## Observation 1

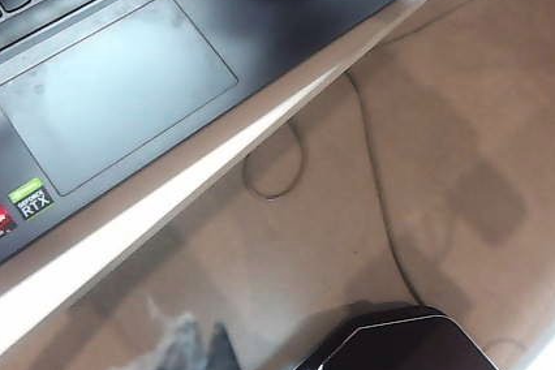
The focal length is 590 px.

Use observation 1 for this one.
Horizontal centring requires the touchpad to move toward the right.
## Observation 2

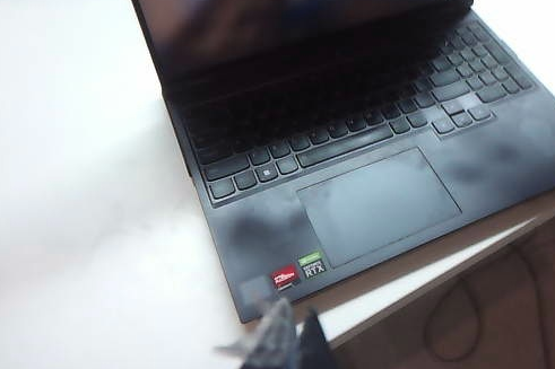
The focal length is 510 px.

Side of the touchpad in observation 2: right.
